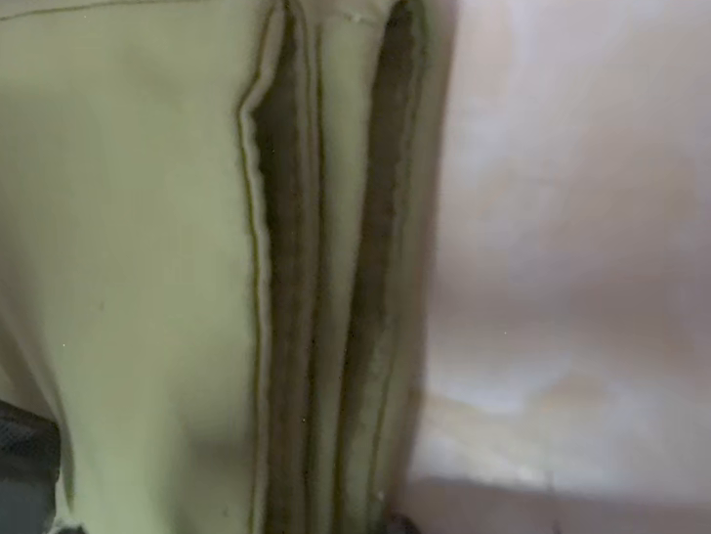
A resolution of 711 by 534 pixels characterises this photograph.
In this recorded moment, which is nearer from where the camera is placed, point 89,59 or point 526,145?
point 526,145

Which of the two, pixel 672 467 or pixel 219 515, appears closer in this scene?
pixel 672 467

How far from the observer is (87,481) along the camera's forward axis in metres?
0.14

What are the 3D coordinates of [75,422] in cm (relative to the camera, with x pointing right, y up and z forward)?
(-6.4, -3.3, 14.6)

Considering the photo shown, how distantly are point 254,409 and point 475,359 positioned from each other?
0.03 metres

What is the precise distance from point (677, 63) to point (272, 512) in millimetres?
78

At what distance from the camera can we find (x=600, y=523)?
8.7 cm

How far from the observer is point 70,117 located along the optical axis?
125mm

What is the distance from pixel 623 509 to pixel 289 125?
0.06 meters

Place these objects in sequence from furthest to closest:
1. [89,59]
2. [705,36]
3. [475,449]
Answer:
[89,59]
[475,449]
[705,36]

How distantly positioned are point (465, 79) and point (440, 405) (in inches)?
1.66

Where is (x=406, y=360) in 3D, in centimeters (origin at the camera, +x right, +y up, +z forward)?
(0.6, -1.2, 9.9)

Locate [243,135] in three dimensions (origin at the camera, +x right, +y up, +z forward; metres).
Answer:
(-0.017, 0.018, 0.095)

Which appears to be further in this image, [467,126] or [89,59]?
[89,59]

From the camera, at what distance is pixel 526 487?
9.2 cm

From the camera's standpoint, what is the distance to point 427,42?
0.09 meters

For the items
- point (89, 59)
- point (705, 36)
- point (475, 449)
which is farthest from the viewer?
point (89, 59)

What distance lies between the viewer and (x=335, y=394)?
3.96 inches

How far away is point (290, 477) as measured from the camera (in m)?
0.10

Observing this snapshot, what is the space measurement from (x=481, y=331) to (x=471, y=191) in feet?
0.06

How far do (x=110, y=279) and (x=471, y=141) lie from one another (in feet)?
0.24

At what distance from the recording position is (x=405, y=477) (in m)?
0.10

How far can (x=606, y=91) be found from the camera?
80 millimetres
